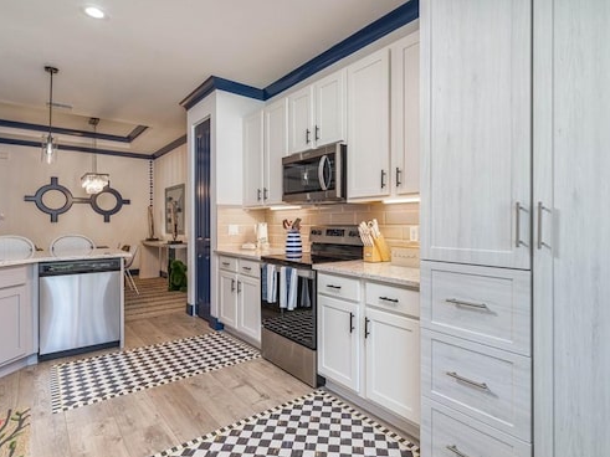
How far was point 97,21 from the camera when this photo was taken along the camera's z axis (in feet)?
8.66

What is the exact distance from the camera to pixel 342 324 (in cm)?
226

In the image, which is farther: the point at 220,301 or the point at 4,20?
the point at 220,301

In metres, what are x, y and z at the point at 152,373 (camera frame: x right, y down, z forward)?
(-1.20, 1.13, 2.80)

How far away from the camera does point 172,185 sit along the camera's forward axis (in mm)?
6965

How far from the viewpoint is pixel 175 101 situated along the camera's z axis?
14.5ft

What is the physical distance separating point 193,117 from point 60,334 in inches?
105

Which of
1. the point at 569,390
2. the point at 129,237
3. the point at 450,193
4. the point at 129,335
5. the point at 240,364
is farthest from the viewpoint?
the point at 129,237

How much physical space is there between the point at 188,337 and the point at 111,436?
168 cm

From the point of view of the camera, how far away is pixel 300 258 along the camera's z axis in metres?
2.77

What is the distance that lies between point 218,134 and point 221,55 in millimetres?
828

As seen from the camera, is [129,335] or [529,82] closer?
[529,82]

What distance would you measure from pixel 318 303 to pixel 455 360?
1075 millimetres

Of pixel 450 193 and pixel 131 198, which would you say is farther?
pixel 131 198

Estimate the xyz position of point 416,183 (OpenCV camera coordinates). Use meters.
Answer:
(0.69, -0.28, 2.16)

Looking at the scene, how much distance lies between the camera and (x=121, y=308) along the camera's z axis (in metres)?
3.36

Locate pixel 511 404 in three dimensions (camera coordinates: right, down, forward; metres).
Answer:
(0.79, 0.67, 1.34)

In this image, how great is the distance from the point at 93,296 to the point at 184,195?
11.4 ft

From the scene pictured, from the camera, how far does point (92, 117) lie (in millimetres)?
5320

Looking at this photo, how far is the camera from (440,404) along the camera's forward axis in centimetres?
157

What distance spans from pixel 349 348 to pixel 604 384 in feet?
4.30

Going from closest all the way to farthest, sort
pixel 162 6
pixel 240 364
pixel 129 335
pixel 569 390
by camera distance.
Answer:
pixel 569 390, pixel 162 6, pixel 240 364, pixel 129 335

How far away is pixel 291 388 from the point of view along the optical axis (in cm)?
253
